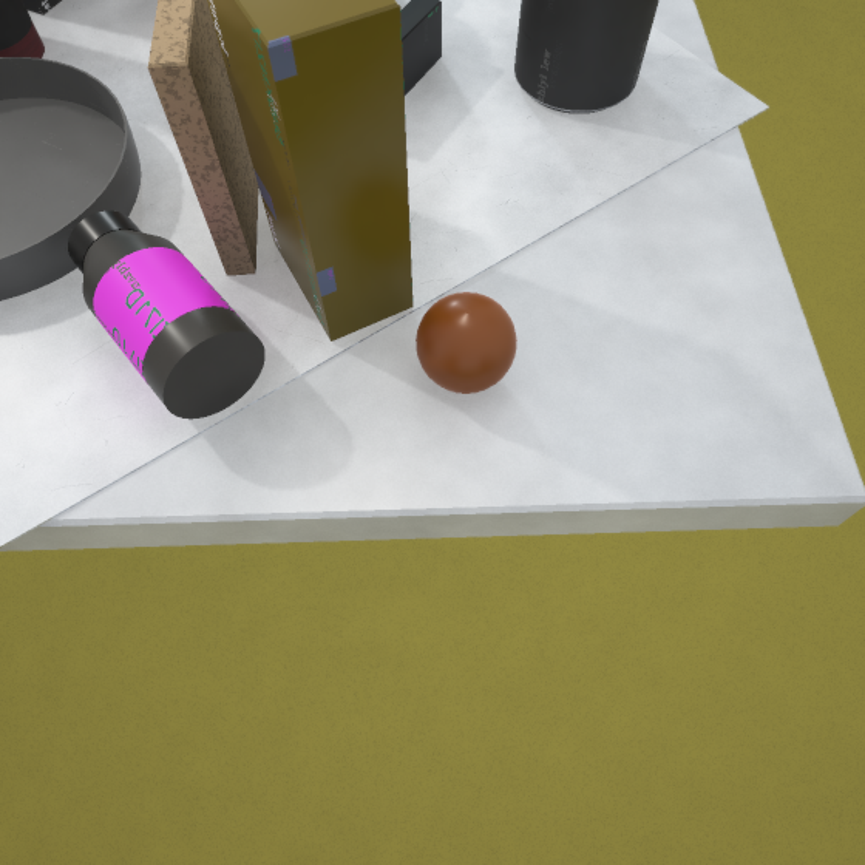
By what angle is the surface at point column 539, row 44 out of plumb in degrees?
0
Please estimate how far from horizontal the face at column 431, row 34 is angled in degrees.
90
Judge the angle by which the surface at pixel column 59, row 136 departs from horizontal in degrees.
0
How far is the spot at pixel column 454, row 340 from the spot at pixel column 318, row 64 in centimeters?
10.2
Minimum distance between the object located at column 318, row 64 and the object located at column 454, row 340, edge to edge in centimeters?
1.9
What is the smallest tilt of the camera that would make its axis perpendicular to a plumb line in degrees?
61
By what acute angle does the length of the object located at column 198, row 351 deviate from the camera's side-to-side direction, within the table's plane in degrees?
50
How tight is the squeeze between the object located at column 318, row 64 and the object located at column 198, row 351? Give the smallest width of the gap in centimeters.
2.8
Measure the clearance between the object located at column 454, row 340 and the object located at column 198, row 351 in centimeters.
5.9
